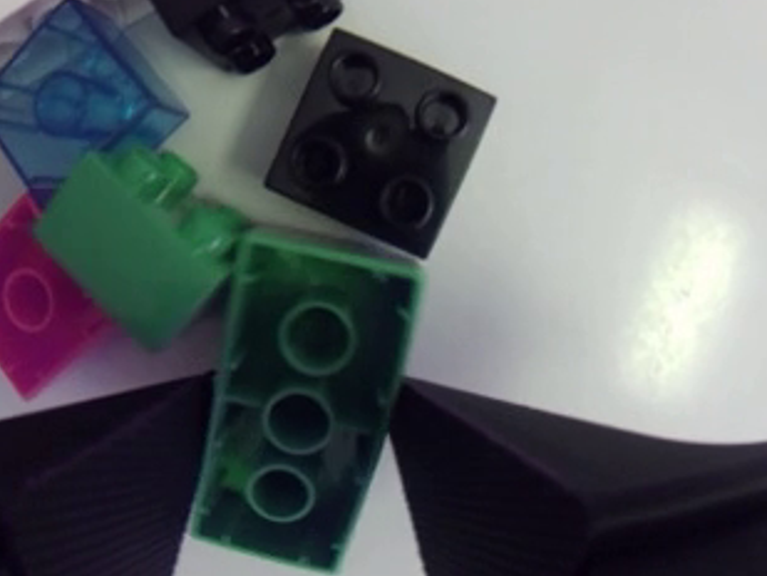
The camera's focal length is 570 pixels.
<question>How much distance separates the camera from the square black brick at (393, 117)? In cm, please.</question>
<answer>Somewhere near 9.5 cm.</answer>
<question>What does the square black brick at (393, 117) measure across? In cm, please.</question>
<answer>Approximately 3.2 cm.</answer>
<question>Length of the straight line joining the square black brick at (393, 117) and the small green brick at (140, 242)? In cm, please.</question>
<answer>Roughly 4.8 cm in a straight line.</answer>
<question>How much distance separates the camera from the small green brick at (140, 242)? In cm, please.</question>
<answer>Around 9.2 cm.</answer>
<question>Give me the depth of the pink brick at (28, 309). In cm, please.</question>
<answer>I'd say 10.6 cm.</answer>
